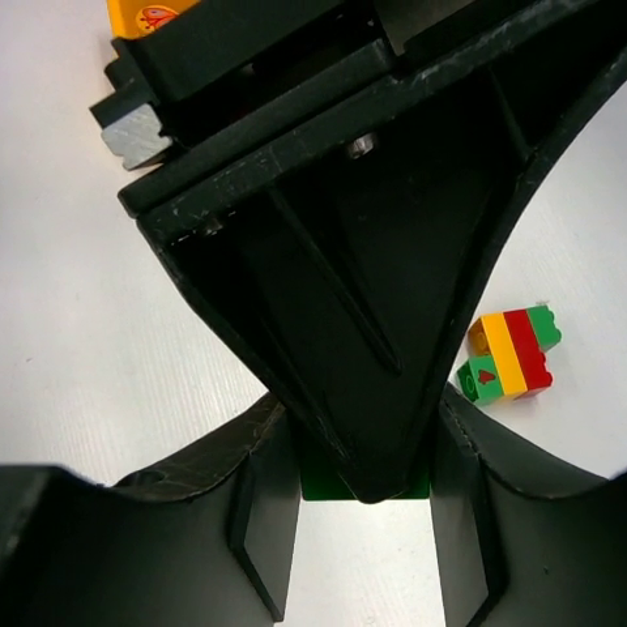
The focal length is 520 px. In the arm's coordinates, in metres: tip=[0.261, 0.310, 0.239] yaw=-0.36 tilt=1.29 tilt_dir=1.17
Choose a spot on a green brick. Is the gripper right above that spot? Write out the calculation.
Green brick: pixel (541, 316)
Going straight down, the gripper lands at: (364, 383)
Offset right in the picture: about 0.164 m
Offset up in the picture: about 0.121 m
Picture right, in the arm's axes = (cos(yaw), sin(yaw)) = (cos(-0.36), sin(-0.36)) = (0.936, -0.352)
Picture up, in the arm's axes = (-sin(yaw), cos(yaw)) = (0.352, 0.936)
Move = offset right * picture right + offset up * picture up = 0.164 * (0.936, -0.352) + 0.121 * (0.352, 0.936) = (0.196, 0.056) m
Target = tip + move = (0.261, 0.310) + (0.196, 0.056) = (0.457, 0.366) m
Length of the move = sqrt(0.196^2 + 0.056^2) = 0.204 m
Lined up (within 0.02 m)? 0.204 >= 0.02, so no
